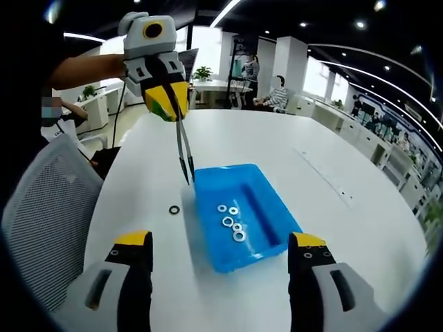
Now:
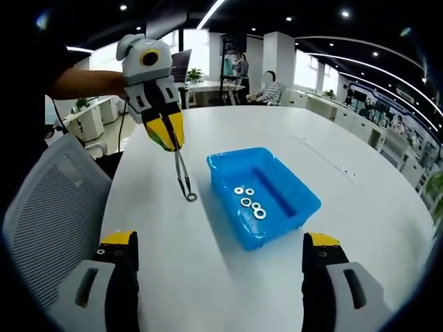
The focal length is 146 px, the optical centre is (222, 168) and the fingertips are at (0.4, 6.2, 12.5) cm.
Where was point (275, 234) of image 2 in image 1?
[251, 260]
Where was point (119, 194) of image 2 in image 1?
[108, 201]
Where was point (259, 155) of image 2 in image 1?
[250, 172]
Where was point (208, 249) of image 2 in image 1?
[183, 266]
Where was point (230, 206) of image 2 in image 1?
[211, 225]
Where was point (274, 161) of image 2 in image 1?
[263, 180]
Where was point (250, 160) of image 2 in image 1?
[240, 176]
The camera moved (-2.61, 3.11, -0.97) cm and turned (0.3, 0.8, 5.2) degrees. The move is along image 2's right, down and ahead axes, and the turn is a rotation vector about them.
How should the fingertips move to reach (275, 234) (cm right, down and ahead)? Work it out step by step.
Match in image 1: (251, 260)
Lens distortion: too large to triangulate
Depth ~ 14.0 cm
Right of the camera ~ 5.7 cm
Down from the camera ~ 7.1 cm
From the fingertips = (right, down, depth) - fingertips = (5.7, 7.1, 14.0) - (0.4, 6.2, 12.5) = (5.3, 0.9, 1.5) cm
If I closed now, would that point be between the fingertips? no
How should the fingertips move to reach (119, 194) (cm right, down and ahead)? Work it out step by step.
Match in image 1: (108, 201)
Lens distortion: too large to triangulate
Depth ~ 23.6 cm
Right of the camera ~ -20.6 cm
Down from the camera ~ 5.2 cm
From the fingertips = (right, down, depth) - fingertips = (-20.6, 5.2, 23.6) - (0.4, 6.2, 12.5) = (-21.0, -1.0, 11.1) cm
If I closed now, would that point be between the fingertips? no
